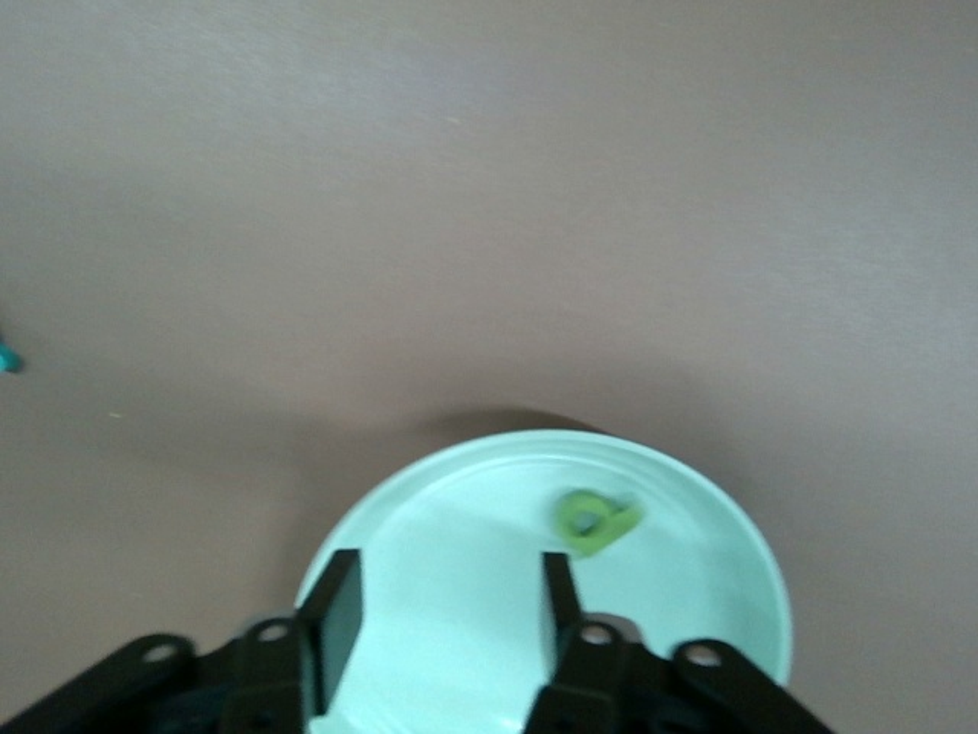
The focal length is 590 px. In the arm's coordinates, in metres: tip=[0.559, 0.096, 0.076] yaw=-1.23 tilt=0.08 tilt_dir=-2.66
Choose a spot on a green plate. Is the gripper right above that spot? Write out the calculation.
Green plate: pixel (720, 566)
Where the gripper would land: (461, 484)
Offset right in the picture ≈ 0.106 m
Offset up in the picture ≈ -0.037 m
Picture right, in the arm's axes = (cos(yaw), sin(yaw)) = (cos(-1.23), sin(-1.23)) = (0.334, -0.942)
Picture up, in the arm's axes = (-sin(yaw), cos(yaw)) = (0.942, 0.334)
Move = offset right * picture right + offset up * picture up = 0.106 * (0.334, -0.942) + (-0.037) * (0.942, 0.334) = (0.001, -0.112) m
Target = tip + move = (0.559, 0.096) + (0.001, -0.112) = (0.560, -0.016) m
Length of the move = sqrt(0.001^2 + (-0.112)^2) = 0.112 m
Lined up (within 0.02 m)? 0.112 >= 0.02, so no
